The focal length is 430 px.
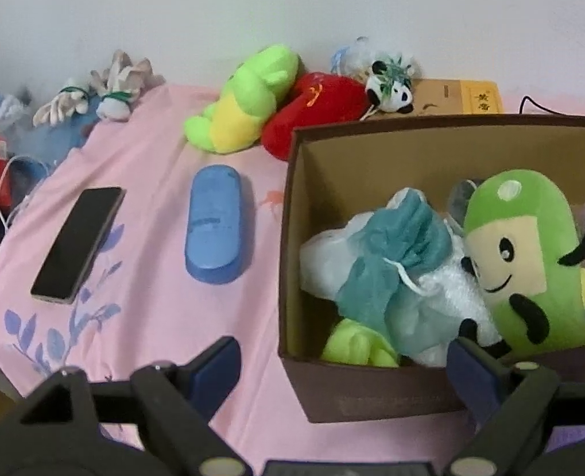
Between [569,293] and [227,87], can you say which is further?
[227,87]

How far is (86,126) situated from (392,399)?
0.63 meters

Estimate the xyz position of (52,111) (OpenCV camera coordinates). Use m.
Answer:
(-0.407, -0.207, 0.612)

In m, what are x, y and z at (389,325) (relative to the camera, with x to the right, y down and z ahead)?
(0.058, 0.053, 0.250)

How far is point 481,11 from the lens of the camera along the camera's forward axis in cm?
46.2

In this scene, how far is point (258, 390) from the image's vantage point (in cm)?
31.0

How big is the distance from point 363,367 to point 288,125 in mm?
342

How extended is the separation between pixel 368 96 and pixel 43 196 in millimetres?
450

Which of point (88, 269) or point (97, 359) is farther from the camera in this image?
point (88, 269)

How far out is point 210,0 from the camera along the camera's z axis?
1.810ft

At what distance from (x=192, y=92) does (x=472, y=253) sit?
54.2 cm

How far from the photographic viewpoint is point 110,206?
0.49m

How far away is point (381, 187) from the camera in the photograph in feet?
1.23

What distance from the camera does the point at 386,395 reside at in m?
0.22

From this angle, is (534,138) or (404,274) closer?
(404,274)

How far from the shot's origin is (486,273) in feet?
0.76

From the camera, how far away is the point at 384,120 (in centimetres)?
33.3

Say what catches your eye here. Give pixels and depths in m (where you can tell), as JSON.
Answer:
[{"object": "pink sheet", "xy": [153, 179], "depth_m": 0.512}, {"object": "brown box", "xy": [452, 396]}]
